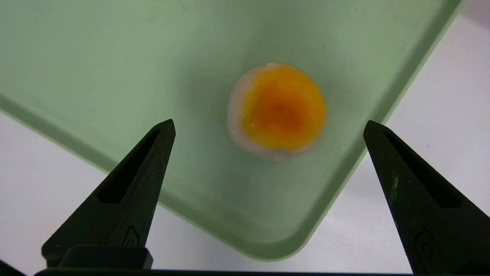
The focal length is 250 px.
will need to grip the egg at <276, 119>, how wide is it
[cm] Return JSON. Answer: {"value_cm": 6.4}
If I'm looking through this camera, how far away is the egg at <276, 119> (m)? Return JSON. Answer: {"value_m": 0.157}
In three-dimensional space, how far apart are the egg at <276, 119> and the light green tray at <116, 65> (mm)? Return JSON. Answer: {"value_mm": 136}
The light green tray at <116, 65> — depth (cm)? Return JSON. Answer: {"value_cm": 19.6}
